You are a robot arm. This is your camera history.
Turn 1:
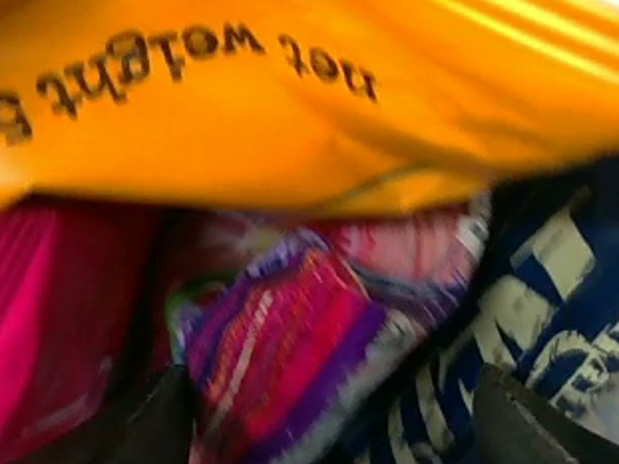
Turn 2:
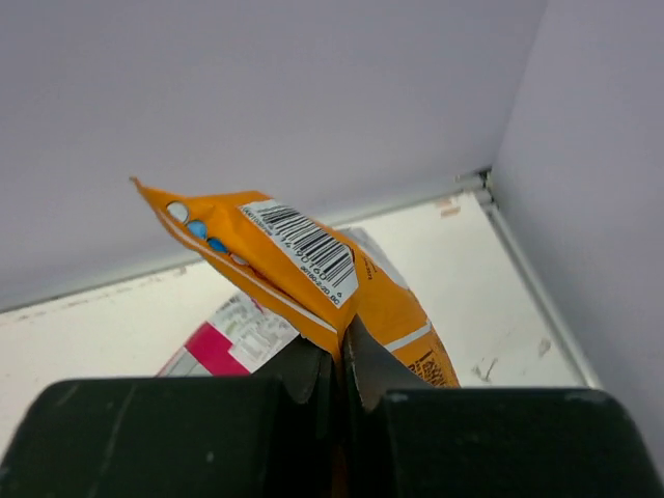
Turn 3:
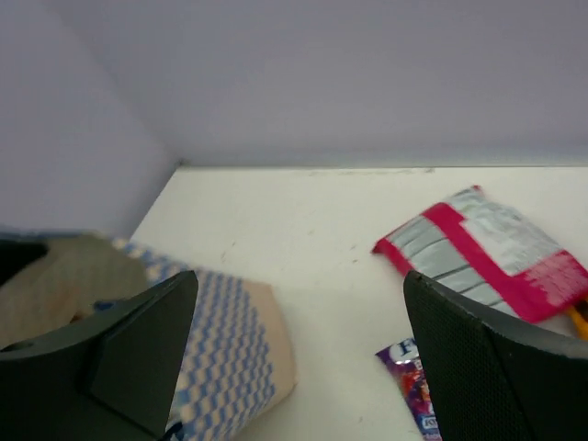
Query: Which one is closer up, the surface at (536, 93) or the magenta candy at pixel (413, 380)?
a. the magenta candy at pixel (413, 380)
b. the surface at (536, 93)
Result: a.
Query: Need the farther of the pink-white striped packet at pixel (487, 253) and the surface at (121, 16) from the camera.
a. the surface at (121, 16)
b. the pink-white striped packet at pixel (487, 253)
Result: a.
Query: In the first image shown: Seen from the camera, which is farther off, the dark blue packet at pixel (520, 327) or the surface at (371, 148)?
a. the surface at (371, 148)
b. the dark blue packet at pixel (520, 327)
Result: b.
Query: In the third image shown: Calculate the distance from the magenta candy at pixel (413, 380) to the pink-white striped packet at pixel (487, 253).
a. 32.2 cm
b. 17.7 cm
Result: b.
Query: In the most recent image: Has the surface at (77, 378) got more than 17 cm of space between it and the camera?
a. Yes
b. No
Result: b.
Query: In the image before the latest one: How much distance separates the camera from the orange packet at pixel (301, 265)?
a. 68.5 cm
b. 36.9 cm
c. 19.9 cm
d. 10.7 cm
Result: d.
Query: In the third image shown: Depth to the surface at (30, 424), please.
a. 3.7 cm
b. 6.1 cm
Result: b.
